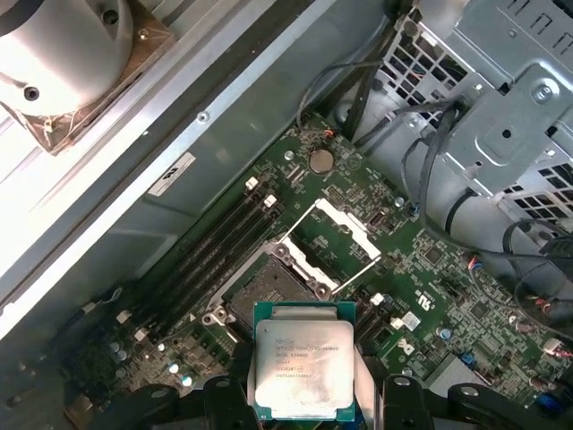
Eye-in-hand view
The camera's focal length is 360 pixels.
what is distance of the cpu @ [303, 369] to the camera 15.4 cm.
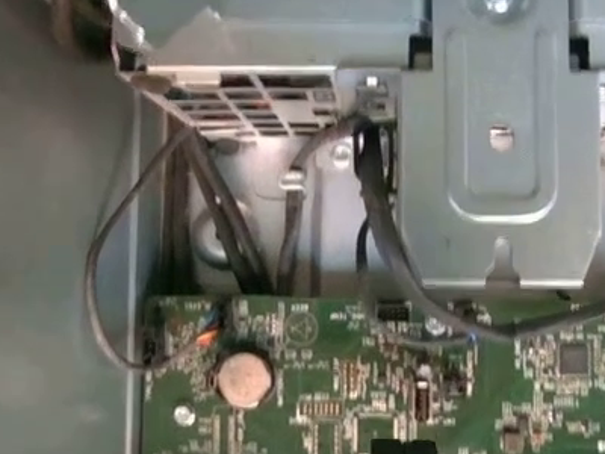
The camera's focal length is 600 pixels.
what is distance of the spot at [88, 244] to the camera 19.8 cm.
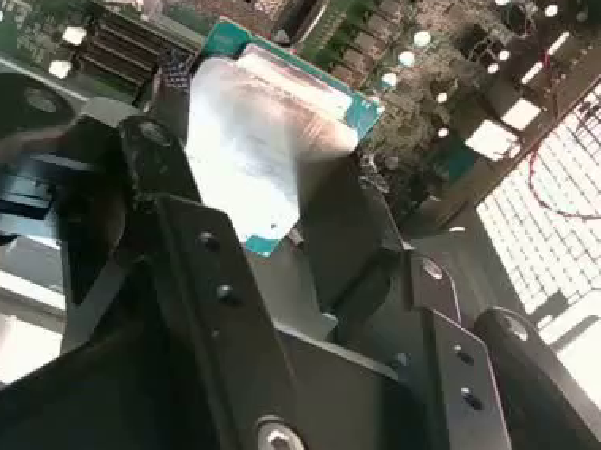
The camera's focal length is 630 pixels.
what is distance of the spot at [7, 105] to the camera 9.1 cm.
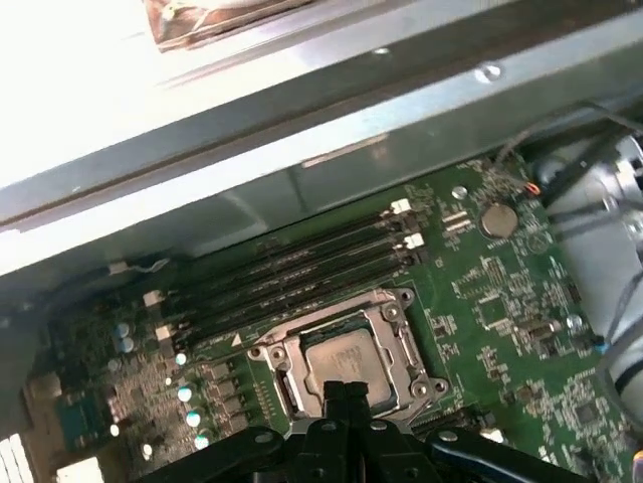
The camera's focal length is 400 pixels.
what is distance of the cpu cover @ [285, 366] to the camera 23.0 cm.
